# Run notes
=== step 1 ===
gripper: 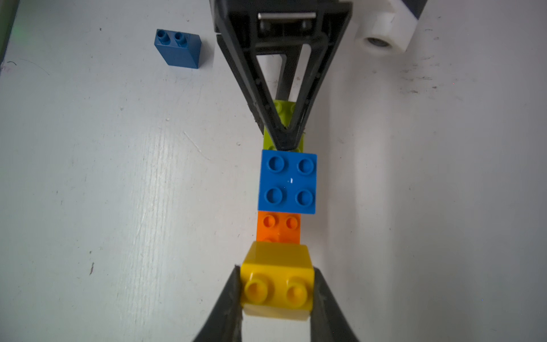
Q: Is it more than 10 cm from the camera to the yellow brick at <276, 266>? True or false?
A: False.
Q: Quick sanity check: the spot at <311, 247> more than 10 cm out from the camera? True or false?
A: True.
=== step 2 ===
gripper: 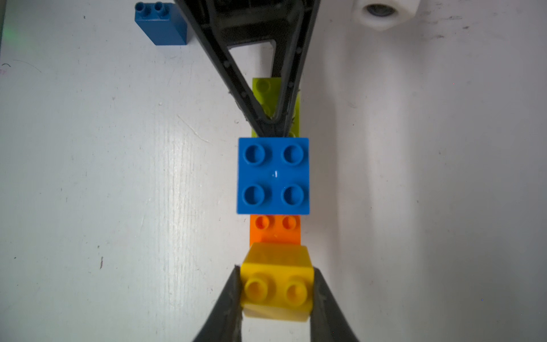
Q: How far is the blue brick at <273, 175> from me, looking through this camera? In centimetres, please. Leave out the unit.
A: 8.1
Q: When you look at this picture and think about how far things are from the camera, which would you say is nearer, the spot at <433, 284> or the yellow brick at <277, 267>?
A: yellow brick at <277, 267>
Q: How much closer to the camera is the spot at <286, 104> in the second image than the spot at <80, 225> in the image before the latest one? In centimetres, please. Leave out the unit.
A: 7.8
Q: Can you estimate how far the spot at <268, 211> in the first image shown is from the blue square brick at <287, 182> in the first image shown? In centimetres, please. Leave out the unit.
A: 1.7
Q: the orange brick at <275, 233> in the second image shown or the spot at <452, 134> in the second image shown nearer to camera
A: orange brick at <275, 233> in the second image shown
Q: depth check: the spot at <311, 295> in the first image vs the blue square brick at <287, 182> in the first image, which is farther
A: blue square brick at <287, 182> in the first image
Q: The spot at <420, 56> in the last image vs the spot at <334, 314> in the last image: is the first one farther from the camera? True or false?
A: True.
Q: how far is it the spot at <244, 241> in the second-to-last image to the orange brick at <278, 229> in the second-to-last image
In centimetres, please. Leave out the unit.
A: 9.1
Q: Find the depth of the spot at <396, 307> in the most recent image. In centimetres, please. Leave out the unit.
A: 16.6
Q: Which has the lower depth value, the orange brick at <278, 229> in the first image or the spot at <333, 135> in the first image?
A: orange brick at <278, 229> in the first image
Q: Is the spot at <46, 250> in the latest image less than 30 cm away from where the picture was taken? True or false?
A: True.
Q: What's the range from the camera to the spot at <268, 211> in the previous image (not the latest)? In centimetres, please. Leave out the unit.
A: 10.2
